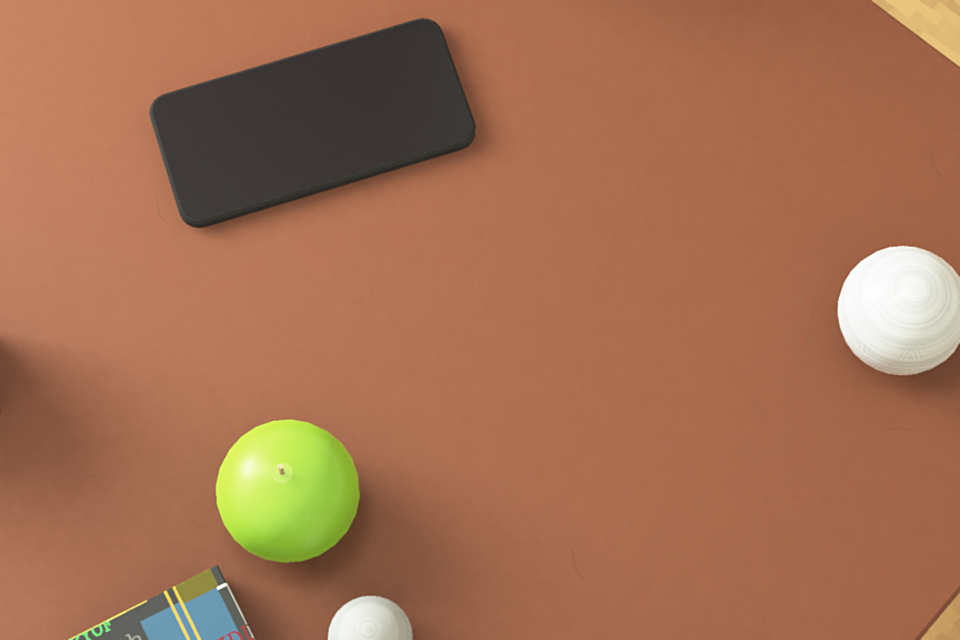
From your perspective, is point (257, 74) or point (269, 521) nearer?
point (269, 521)

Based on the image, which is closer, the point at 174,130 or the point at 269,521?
the point at 269,521

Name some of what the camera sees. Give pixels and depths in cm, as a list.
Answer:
- phone (311,122): 120.3 cm

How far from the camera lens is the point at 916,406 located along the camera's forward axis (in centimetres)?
115.6

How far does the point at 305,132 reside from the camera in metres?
1.201

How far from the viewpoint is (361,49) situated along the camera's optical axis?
1217mm

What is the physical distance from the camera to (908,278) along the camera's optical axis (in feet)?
3.648

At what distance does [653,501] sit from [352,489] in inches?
5.95

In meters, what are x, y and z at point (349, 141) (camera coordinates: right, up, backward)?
(-0.067, 0.092, -1.199)

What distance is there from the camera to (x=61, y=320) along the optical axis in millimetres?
1176

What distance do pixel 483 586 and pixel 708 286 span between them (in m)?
0.192

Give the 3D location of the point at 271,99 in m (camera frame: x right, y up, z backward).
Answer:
(-0.108, 0.114, -1.208)

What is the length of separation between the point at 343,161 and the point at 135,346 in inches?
5.59

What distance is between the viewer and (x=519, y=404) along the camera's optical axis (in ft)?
3.800

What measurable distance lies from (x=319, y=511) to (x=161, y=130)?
9.40 inches

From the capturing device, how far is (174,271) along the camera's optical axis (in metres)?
1.185

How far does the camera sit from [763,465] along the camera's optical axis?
3.760ft
